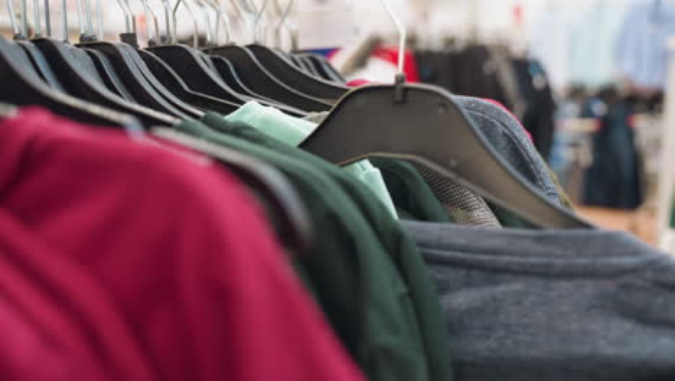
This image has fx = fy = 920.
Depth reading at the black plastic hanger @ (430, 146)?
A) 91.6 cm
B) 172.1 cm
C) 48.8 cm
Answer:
A
